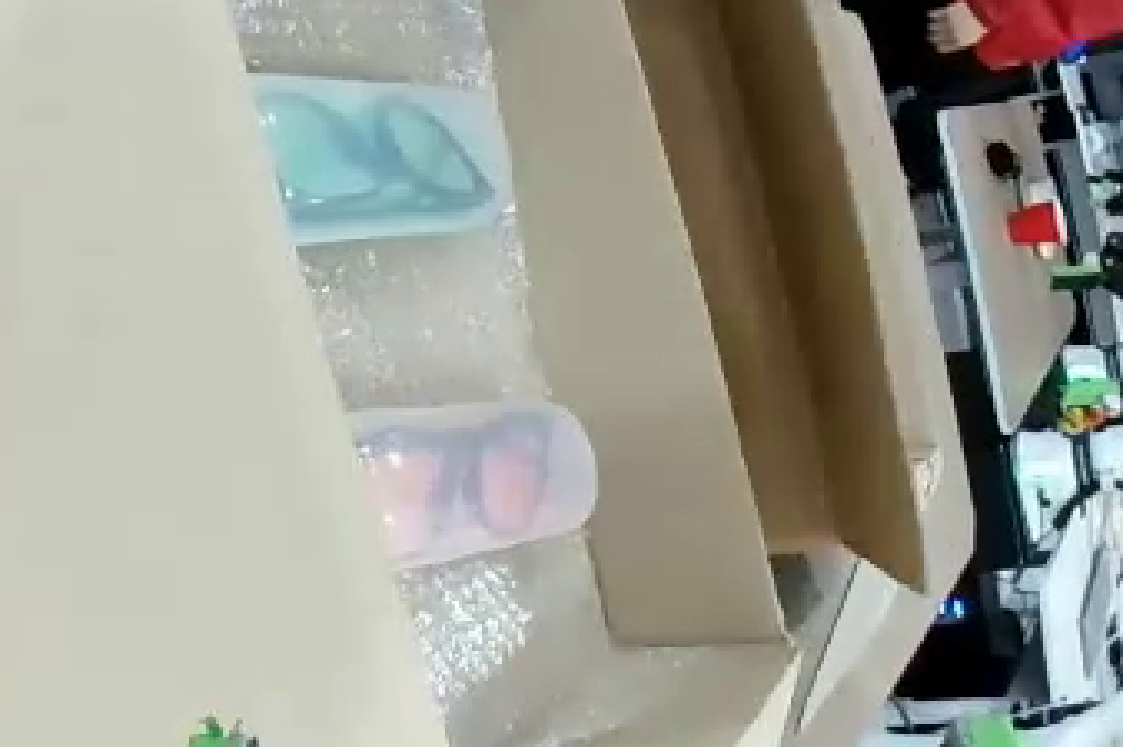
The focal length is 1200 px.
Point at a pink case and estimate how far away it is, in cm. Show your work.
Location: (476, 479)
Opposite edges: (472, 403), (481, 555)
Size in pixels = √((481 − 472)² + (555 − 403)²) = 152 px
True size ≈ 6.6 cm
Distance from the camera = focal length × true size ÷ size in pixels = 1200 × 6.6 ÷ 152 = 52.1 cm
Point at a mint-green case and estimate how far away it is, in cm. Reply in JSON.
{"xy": [380, 157], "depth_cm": 47.7}
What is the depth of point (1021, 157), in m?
2.51
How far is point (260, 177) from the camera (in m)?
0.31
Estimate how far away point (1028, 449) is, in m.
2.33
